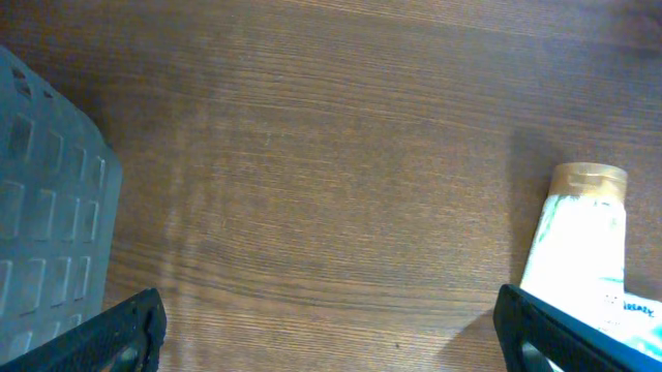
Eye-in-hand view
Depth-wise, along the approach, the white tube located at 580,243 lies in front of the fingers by 13.9 cm.
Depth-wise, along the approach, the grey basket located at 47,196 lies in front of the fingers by 9.6 cm.
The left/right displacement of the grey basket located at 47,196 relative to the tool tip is 16.2 cm left.
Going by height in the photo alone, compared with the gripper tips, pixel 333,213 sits higher.
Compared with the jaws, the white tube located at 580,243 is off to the right.
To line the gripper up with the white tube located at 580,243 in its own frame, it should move 19.0 cm right and 7.8 cm down.
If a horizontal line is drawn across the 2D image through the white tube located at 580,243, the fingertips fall below it.
